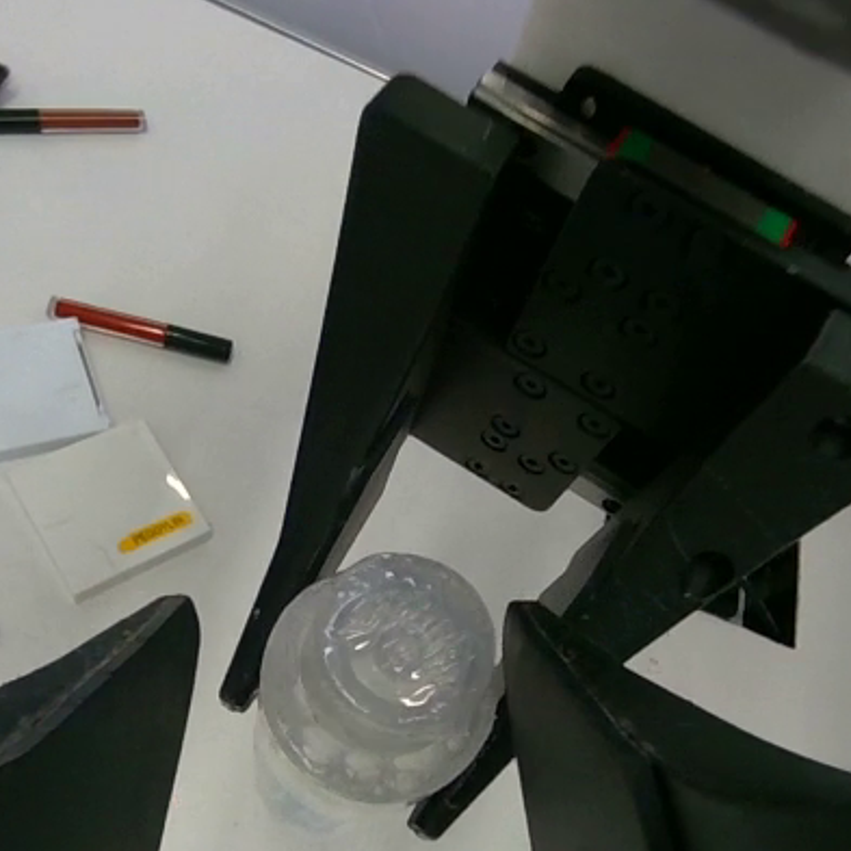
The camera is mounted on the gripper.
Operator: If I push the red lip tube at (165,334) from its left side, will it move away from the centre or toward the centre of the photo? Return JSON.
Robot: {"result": "toward the centre"}
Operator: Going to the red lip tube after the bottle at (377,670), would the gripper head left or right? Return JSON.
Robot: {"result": "left"}
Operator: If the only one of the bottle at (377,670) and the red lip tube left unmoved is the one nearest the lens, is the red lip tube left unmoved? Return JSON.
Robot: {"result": "no"}
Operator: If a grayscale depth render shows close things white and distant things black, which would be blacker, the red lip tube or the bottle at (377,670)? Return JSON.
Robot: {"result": "the red lip tube"}
